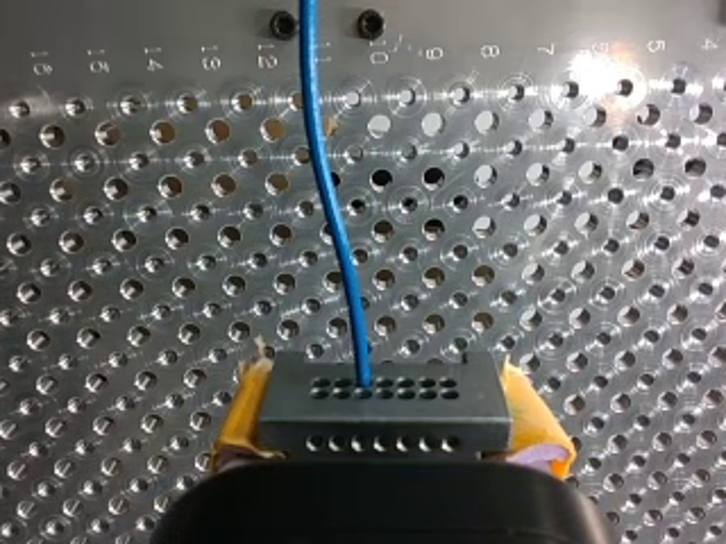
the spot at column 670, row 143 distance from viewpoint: 26cm.
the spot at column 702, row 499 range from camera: 31cm.
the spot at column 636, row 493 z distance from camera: 31cm.
